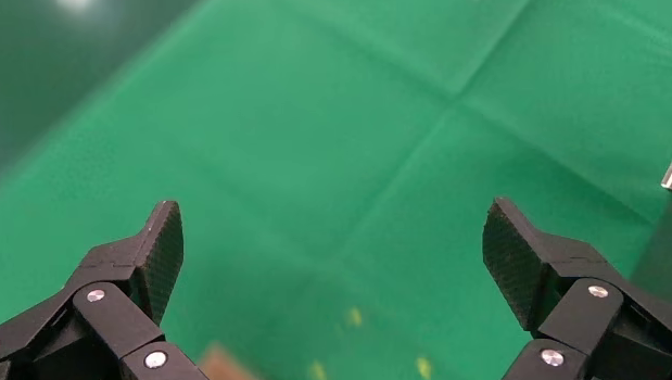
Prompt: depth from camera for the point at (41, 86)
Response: It's 476 mm away.

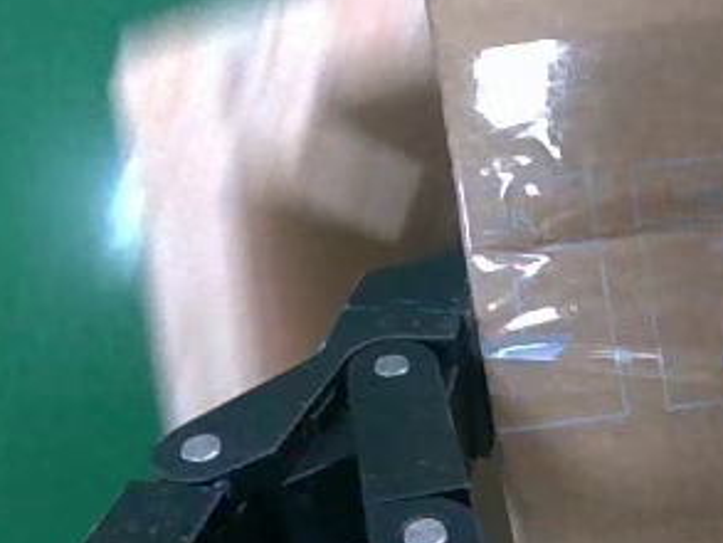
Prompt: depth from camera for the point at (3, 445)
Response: It's 640 mm away.

